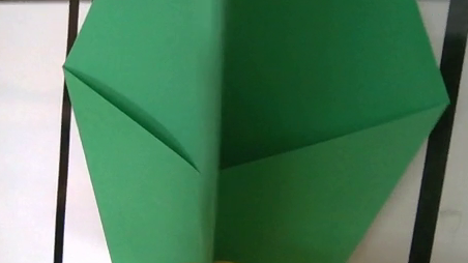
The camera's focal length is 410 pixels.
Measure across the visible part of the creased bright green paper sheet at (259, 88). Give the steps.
Physical span ≈ 9.6 cm
Edge pixels: (68, 88), (443, 88)
Apparent span = 443 - 68 = 375 px
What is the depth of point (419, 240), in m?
0.084
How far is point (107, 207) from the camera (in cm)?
11.9
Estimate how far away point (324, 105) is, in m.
0.089
